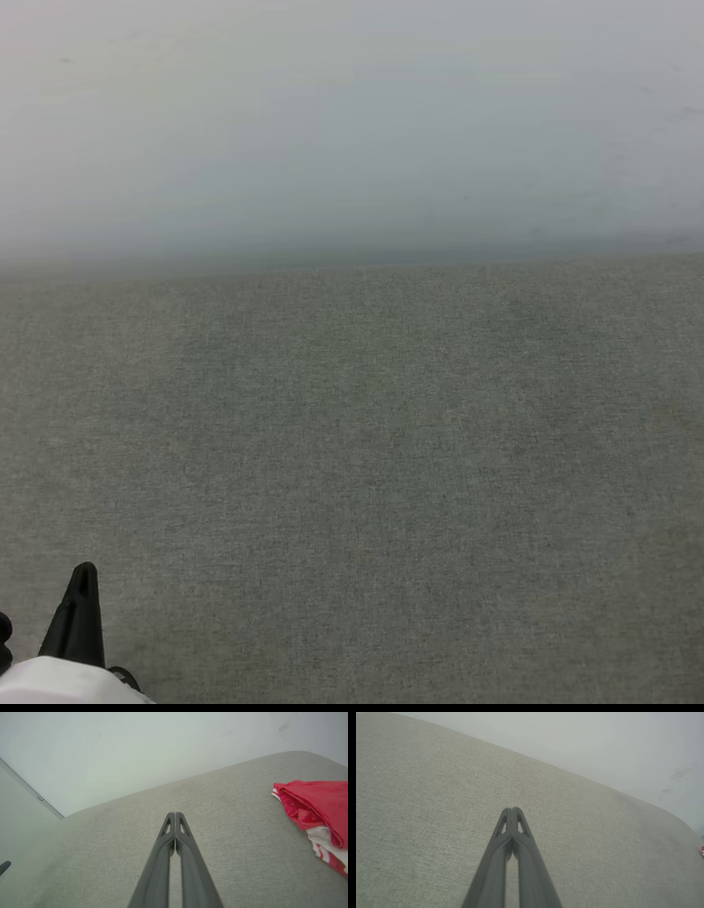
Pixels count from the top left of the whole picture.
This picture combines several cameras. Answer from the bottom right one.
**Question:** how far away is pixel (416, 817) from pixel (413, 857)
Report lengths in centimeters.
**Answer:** 5.1 cm

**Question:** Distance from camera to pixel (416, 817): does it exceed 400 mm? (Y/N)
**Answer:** N

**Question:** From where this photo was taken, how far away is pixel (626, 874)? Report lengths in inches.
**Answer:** 10.0 in

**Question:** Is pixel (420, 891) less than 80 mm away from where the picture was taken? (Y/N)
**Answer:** N

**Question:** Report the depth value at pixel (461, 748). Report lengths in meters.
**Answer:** 0.336 m

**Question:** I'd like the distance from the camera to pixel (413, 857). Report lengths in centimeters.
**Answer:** 15.5 cm

